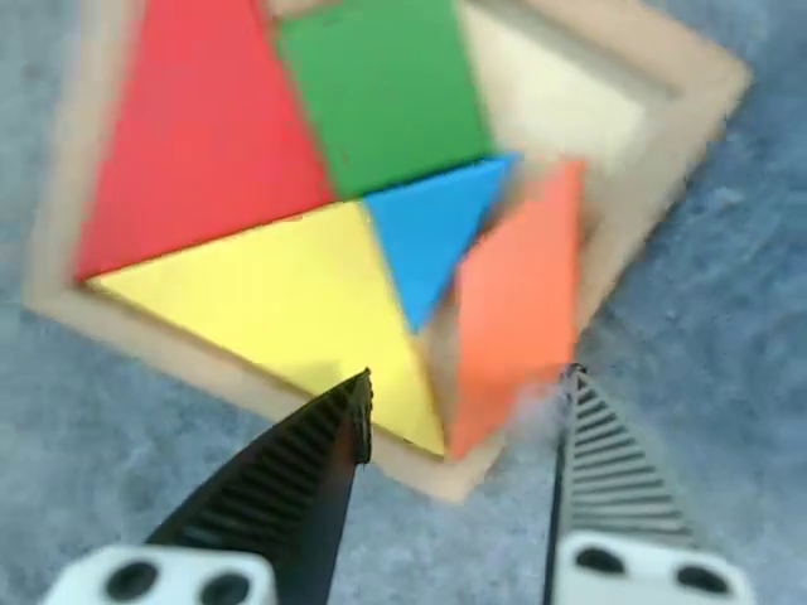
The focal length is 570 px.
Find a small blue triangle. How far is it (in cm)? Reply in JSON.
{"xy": [426, 221], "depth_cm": 12.3}
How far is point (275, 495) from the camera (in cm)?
9.2
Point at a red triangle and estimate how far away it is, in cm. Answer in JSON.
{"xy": [214, 158], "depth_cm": 12.3}
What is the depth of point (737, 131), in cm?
12.1
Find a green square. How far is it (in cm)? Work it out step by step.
Position in the image: (380, 68)
Endpoints: (307, 110), (467, 64)
Apparent size = sqrt((467 - 307)^2 + (110 - 64)^2) = 166 px
Physical size ≈ 3.3 cm
Distance = focal length * physical size / apparent size = 570 * 3.3 / 166 = 11.3 cm
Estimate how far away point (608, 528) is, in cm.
8.0
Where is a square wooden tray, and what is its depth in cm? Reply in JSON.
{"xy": [600, 81], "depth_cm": 11.8}
